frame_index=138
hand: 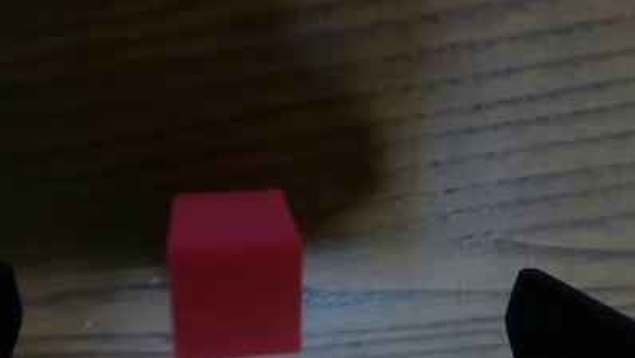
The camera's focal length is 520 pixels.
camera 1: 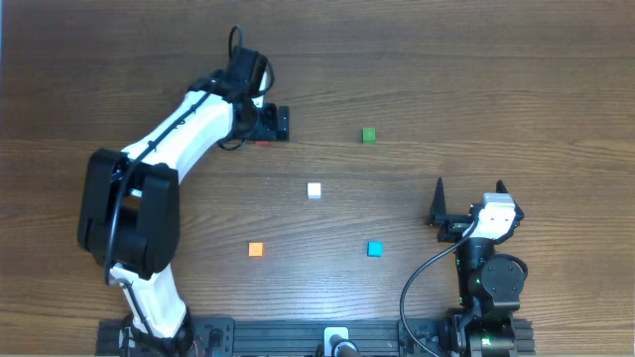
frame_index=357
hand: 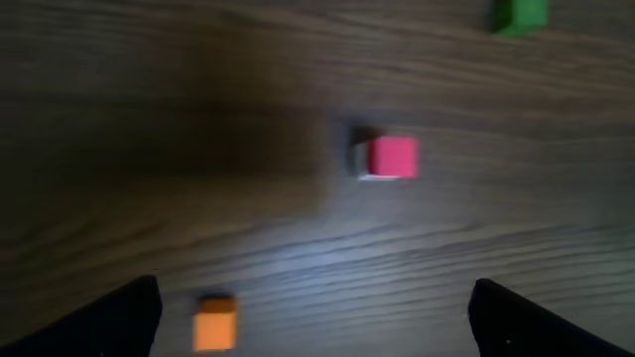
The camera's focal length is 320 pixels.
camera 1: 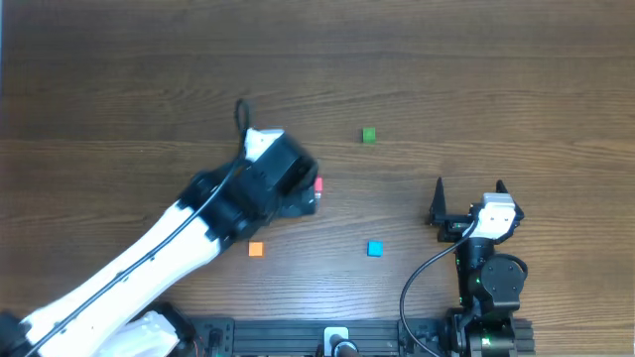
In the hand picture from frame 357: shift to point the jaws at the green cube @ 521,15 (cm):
14.7 to the right; 7.8 up
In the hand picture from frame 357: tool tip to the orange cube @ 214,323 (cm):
15.8
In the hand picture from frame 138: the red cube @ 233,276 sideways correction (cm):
0.5 to the left
